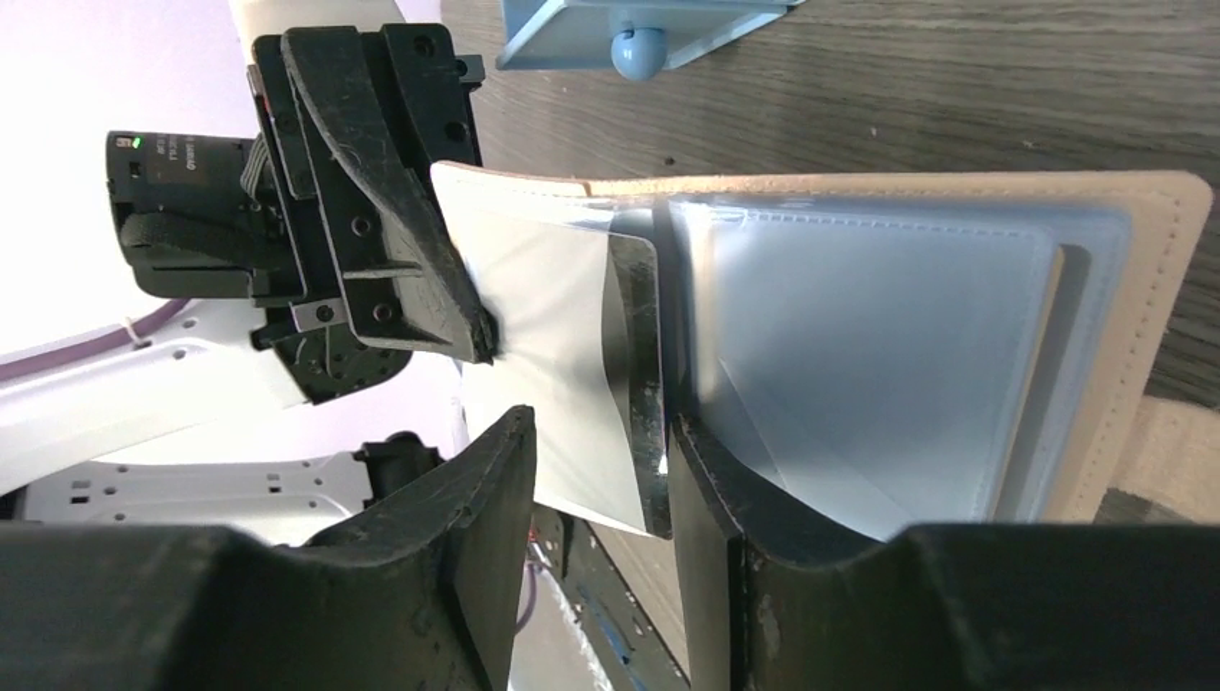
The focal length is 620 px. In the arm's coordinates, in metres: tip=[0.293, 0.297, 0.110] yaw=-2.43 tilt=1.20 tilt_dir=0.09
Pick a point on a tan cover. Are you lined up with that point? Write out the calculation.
Tan cover: pixel (1163, 197)
Spot straight below the gripper: (600, 417)
Error right in the picture ≈ 0.086 m
Error up in the picture ≈ 0.057 m
Picture right, in the arm's axes = (cos(yaw), sin(yaw)) = (cos(-2.43), sin(-2.43)) = (-0.757, -0.653)
Picture up, in the arm's axes = (-sin(yaw), cos(yaw)) = (0.653, -0.757)
Move = error right × picture right + error up × picture up = 0.086 × (-0.757, -0.653) + 0.057 × (0.653, -0.757) = (-0.028, -0.099) m
Goal = tip + move = (0.293, 0.297) + (-0.028, -0.099) = (0.265, 0.198) m
Distance to move = √((-0.028)² + (-0.099)²) = 0.103 m
Lined up (within 0.02 m)? 0.103 ≥ 0.02, so no
